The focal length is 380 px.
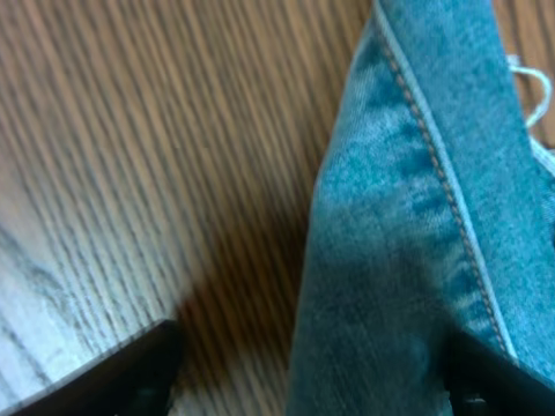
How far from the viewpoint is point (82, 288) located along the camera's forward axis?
0.099 meters

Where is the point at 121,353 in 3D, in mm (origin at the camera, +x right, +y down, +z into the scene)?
(-30, 28, 76)

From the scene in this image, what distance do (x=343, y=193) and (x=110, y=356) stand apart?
0.058 meters

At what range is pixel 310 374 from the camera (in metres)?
0.093

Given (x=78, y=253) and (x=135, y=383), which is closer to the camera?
(x=135, y=383)

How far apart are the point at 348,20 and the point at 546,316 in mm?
93

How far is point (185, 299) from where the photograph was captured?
10.0 centimetres

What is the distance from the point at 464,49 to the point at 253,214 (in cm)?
6.5

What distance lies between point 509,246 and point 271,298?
6.3cm

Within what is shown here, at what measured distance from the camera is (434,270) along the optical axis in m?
0.087

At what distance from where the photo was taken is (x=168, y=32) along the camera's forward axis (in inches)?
3.71

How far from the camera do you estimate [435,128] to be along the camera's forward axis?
0.084 metres

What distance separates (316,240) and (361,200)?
1.5 cm

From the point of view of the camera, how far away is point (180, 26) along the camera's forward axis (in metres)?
0.094

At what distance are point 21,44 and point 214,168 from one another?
52mm

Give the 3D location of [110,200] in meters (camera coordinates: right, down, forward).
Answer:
(-0.041, -0.002, 0.097)

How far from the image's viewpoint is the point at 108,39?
94mm

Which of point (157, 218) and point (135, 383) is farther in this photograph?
point (157, 218)

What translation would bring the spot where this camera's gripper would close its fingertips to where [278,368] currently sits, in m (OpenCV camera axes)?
(-0.008, 0.010, 0.008)

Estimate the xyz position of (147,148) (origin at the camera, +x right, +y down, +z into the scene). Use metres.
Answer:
(-0.032, -0.015, 0.096)

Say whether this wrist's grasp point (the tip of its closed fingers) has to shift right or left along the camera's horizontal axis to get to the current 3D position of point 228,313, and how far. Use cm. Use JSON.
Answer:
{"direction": "left", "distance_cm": 2.1}

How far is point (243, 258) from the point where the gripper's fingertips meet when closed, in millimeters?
27

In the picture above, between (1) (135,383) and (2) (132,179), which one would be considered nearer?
(1) (135,383)

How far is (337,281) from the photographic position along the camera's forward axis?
89 millimetres

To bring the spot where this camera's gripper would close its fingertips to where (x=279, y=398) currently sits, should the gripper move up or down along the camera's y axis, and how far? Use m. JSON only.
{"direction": "down", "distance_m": 0.019}
